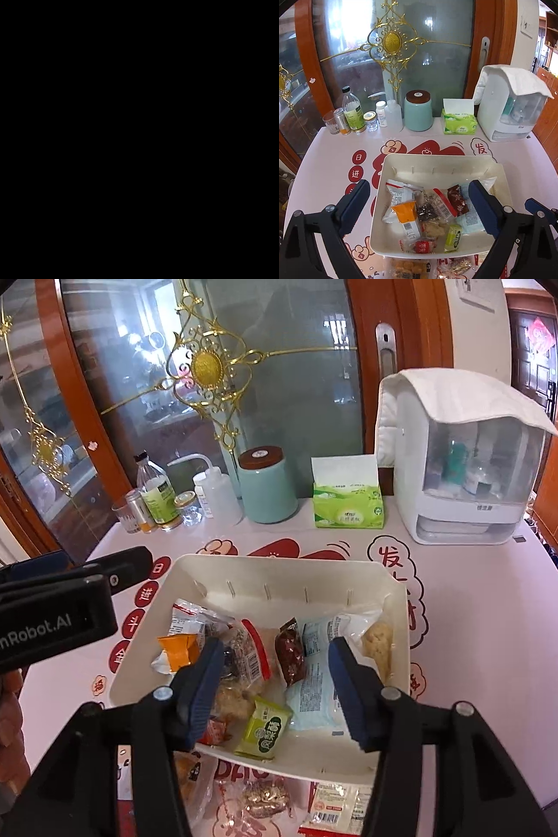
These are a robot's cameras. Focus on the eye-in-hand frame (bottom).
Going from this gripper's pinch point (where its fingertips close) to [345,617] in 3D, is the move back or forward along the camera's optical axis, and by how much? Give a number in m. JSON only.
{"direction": "forward", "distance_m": 0.139}

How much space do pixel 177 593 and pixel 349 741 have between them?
0.305 meters

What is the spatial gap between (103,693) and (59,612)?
1.279 ft

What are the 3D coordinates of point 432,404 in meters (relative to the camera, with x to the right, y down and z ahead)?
(0.187, -0.191, 0.241)

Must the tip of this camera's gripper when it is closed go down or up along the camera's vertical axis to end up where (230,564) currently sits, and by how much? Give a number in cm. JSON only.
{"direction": "up", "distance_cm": 3.5}

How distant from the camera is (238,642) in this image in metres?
0.308

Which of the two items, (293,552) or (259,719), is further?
(293,552)

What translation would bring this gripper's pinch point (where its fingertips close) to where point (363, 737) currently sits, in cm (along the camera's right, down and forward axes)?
(2.7, 1.0, -6.3)

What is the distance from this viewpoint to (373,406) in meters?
0.433

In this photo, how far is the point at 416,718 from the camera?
0.060 m

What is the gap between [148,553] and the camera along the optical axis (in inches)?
5.12

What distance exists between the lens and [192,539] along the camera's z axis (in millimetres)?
545

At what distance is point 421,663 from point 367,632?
105 mm

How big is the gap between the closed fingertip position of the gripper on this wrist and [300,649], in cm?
17.0

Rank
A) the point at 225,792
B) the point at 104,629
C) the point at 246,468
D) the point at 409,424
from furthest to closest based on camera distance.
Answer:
the point at 246,468
the point at 409,424
the point at 225,792
the point at 104,629

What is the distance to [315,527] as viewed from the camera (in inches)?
19.87

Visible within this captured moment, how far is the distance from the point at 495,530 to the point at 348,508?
303 mm

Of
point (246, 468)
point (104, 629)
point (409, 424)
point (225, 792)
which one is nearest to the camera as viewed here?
point (104, 629)

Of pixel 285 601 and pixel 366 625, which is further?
pixel 285 601

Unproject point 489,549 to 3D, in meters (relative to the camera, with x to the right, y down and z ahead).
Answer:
(0.408, -0.025, 0.388)

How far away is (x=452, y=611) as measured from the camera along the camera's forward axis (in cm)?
32.4

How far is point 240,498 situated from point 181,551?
0.172m

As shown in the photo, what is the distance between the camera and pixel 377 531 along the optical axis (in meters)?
0.466

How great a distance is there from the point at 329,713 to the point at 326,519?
0.338m

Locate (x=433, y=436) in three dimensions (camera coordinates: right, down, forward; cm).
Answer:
(21.1, -16.9, 28.7)

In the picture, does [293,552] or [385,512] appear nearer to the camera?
[293,552]

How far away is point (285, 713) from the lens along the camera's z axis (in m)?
0.250
